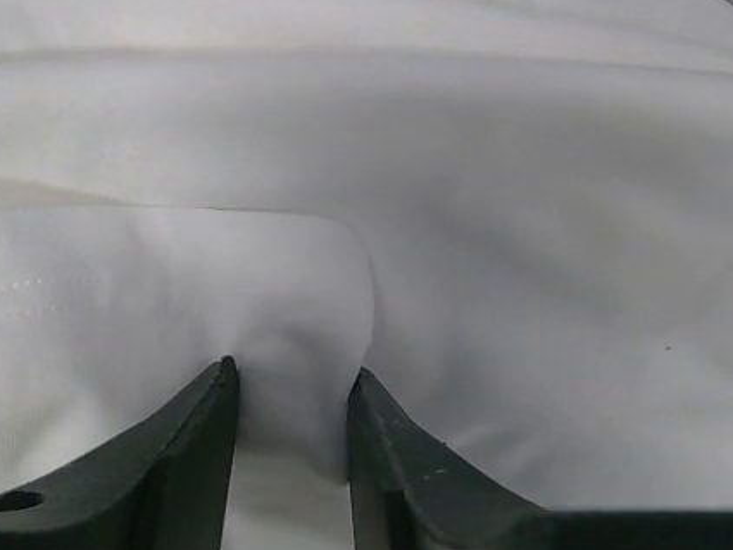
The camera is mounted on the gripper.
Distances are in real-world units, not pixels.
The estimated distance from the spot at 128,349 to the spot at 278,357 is 3.4 centimeters.
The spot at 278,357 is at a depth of 14.7 centimeters.
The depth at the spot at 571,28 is 14.4 centimeters.
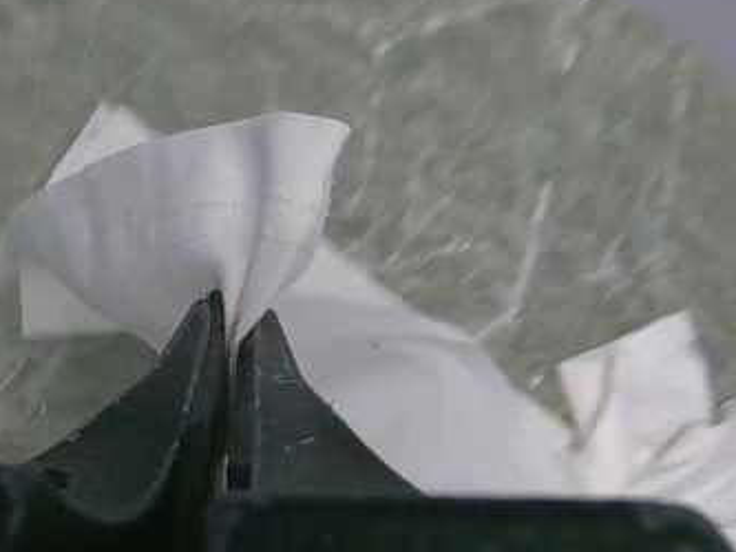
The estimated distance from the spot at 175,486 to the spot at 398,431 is 40.4 centimeters.
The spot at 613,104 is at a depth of 61.0 centimeters.
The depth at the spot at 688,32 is 64.7 centimeters.
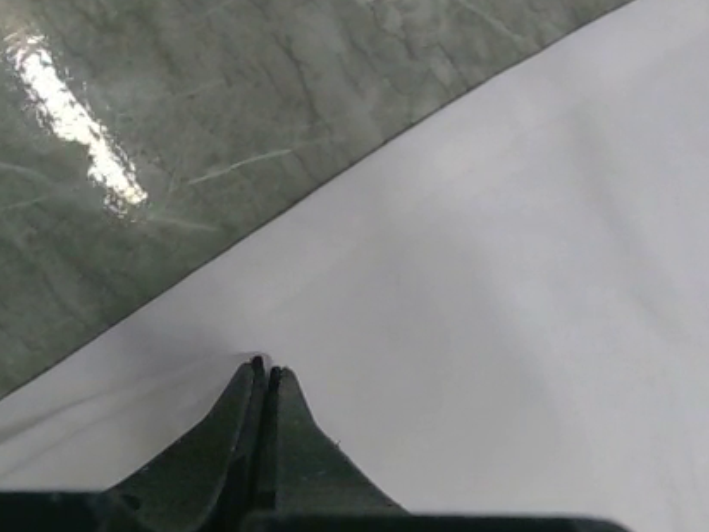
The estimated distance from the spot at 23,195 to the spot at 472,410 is 15.8 centimeters.
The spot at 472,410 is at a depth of 23.4 centimeters.
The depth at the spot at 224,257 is 18.9 centimeters.
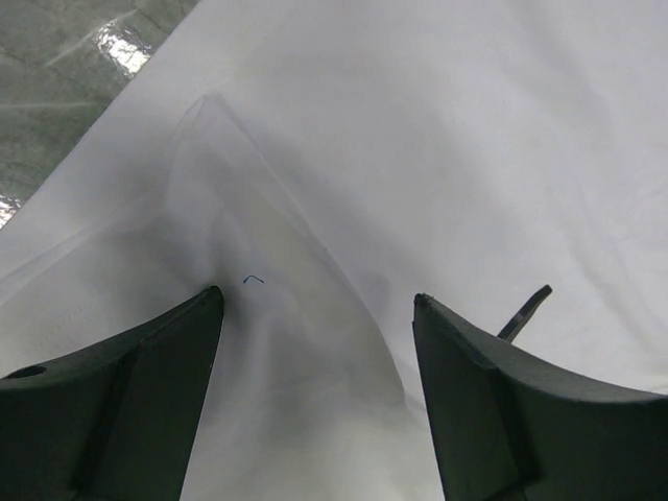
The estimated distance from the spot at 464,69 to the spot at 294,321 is 12.6 centimeters.
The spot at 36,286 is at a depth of 13.3 centimeters.
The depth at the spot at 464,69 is 16.7 centimeters.
